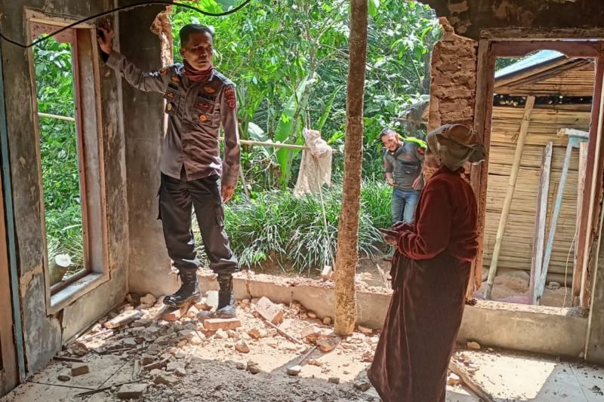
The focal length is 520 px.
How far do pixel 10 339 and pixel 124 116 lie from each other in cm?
216

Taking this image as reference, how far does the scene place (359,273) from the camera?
253 inches

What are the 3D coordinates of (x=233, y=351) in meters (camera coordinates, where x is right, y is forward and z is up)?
(-0.56, 4.27, -1.23)

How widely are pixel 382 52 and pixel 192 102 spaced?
613 centimetres

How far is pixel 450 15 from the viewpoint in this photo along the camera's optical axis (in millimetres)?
3973

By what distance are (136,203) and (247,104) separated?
3498mm

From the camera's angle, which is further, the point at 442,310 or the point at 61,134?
the point at 61,134

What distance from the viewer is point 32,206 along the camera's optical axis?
3.64 m

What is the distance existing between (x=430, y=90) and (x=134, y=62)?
8.52 ft

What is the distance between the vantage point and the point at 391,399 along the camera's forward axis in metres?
3.08

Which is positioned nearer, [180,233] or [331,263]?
[180,233]

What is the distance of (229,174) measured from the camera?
4344mm

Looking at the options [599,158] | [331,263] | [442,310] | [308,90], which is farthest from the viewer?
[308,90]

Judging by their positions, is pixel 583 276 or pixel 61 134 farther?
pixel 61 134

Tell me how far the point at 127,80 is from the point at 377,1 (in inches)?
127

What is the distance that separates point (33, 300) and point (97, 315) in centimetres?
97

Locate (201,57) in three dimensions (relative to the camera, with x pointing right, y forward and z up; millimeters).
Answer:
(-775, 4055, 1112)

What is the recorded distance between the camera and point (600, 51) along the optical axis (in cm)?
403

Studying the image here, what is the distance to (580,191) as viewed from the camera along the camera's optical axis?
5.81 meters

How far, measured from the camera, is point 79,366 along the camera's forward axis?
3828 mm

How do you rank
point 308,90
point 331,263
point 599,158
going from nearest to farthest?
1. point 599,158
2. point 331,263
3. point 308,90

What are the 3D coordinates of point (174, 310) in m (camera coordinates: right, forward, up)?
(-1.14, 4.70, -0.98)

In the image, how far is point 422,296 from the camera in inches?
114
